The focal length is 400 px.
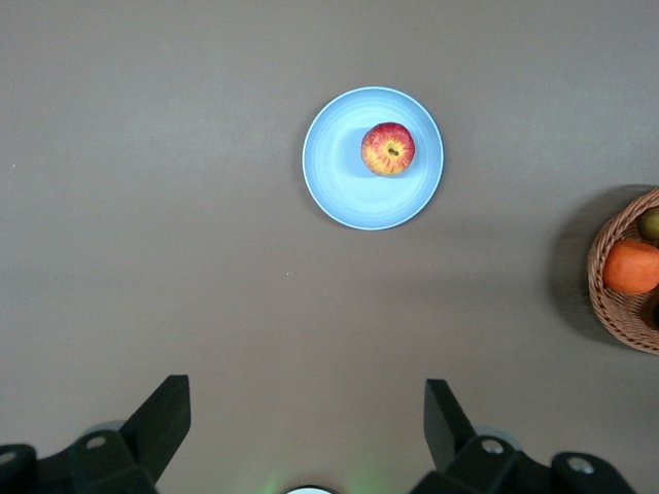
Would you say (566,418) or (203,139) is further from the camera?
(566,418)

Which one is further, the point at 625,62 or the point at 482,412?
the point at 482,412

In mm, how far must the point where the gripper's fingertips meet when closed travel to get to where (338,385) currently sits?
525

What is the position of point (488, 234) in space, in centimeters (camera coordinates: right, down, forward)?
(23.7, -2.6, 60.5)

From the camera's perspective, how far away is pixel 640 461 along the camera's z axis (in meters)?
0.667

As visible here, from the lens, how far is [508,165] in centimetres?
58.3

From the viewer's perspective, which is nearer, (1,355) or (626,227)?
(626,227)

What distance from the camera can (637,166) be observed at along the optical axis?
576mm

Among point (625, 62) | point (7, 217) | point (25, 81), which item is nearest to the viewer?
point (625, 62)

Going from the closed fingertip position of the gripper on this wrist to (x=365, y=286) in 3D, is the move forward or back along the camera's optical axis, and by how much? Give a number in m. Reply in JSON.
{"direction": "forward", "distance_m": 0.464}

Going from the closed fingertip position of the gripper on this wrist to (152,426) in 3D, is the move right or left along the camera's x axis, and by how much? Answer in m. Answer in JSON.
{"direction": "left", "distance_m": 0.044}

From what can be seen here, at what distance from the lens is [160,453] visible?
126 millimetres

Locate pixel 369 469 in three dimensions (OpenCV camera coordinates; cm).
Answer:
(6.4, 38.1, 69.3)

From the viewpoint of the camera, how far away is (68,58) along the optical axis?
58.0cm

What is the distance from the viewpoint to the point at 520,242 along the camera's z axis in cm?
60.5

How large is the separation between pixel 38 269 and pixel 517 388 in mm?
808

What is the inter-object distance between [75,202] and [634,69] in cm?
84.5

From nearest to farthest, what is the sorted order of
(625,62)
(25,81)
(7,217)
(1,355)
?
(625,62)
(25,81)
(7,217)
(1,355)

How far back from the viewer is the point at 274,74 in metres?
0.572

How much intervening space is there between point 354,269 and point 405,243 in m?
0.087

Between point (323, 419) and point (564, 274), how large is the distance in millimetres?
454

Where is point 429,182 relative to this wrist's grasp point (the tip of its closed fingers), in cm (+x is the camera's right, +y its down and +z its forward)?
(15.0, -16.1, 40.9)

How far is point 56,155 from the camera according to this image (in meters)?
0.608

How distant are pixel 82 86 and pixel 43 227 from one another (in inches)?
9.06

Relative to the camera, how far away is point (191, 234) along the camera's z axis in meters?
0.623

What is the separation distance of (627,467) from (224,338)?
0.711m

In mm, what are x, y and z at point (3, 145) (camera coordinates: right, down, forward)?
(-505, -163, 608)
